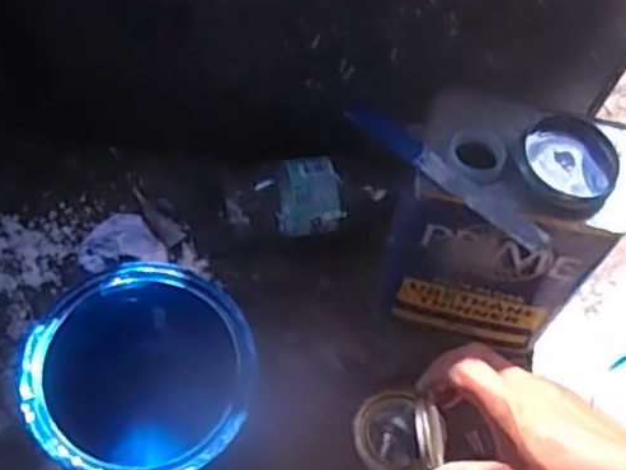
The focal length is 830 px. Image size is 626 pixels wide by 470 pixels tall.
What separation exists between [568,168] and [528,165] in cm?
4.0

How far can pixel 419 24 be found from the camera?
26.78 inches

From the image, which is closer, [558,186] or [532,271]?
[558,186]

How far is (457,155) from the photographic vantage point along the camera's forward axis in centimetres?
64.5

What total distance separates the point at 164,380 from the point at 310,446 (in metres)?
0.150

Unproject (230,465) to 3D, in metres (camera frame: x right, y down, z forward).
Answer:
(-0.076, 0.212, 0.762)

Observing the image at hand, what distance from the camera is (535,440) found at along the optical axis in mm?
501

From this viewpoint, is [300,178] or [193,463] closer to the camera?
[193,463]

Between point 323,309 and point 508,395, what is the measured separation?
14.16 inches

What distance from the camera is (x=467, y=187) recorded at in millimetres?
628

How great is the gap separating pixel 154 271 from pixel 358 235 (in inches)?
11.20

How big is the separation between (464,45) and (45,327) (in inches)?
15.95

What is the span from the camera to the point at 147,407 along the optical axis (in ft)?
2.523

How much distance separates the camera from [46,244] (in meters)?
0.856

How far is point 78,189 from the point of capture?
88.5 cm

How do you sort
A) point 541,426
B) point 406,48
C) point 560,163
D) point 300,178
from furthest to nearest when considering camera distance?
point 300,178, point 406,48, point 560,163, point 541,426

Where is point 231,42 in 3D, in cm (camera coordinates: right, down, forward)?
(-7.3, -17.3, 74.0)

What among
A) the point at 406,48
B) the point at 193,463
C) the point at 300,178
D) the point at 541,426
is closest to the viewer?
the point at 541,426

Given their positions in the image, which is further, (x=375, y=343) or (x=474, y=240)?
(x=375, y=343)

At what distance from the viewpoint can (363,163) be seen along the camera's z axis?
0.860m

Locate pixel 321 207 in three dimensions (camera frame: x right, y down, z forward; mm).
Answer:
(9, -27, 817)

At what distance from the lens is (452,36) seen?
68.8 cm
